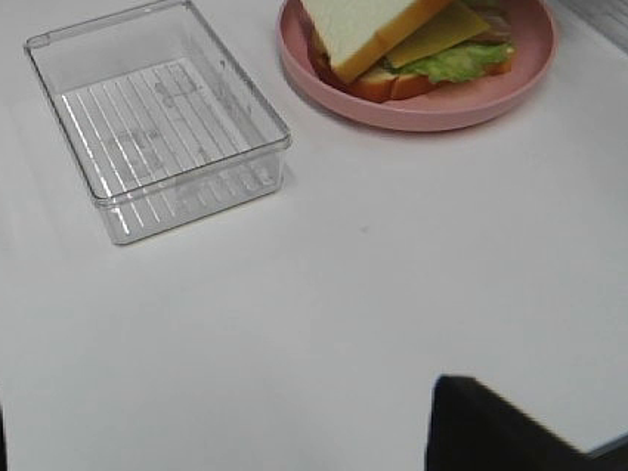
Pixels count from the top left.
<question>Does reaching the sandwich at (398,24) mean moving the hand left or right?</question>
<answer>right</answer>
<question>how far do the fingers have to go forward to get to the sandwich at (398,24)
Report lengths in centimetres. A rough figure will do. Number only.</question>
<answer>43</answer>
